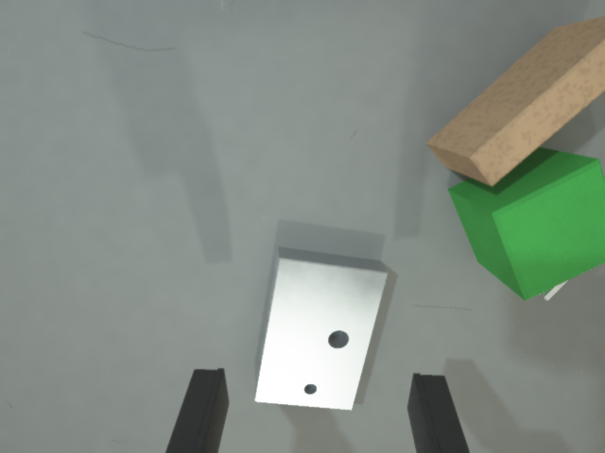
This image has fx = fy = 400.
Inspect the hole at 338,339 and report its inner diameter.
approx. 9mm
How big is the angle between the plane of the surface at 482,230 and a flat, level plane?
approx. 90°
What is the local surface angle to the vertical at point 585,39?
approx. 0°
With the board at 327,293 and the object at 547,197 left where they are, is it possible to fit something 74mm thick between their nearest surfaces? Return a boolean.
false
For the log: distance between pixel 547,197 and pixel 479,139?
approx. 29mm
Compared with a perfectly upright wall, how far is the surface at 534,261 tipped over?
approx. 90°
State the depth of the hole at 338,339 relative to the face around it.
approx. 9mm
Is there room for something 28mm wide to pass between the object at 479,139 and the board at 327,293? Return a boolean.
true
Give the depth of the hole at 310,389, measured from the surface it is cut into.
approx. 5mm
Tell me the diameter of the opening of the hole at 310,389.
approx. 6mm
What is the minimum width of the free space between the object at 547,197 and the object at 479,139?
approx. 9mm
